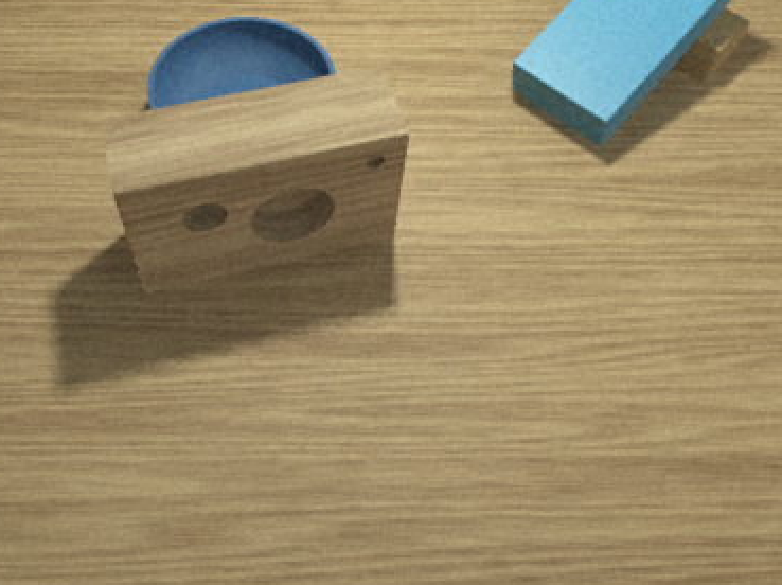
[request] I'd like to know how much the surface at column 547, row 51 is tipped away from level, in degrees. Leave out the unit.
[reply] 17
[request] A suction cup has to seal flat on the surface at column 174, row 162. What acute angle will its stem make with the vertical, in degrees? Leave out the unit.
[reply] 0
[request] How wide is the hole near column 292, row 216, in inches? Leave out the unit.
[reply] 1.4
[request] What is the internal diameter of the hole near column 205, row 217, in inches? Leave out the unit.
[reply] 0.7
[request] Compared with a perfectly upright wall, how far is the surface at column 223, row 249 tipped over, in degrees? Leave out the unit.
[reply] 0
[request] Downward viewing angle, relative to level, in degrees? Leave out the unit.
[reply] 60
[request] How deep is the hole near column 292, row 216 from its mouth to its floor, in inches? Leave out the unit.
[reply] 0.6
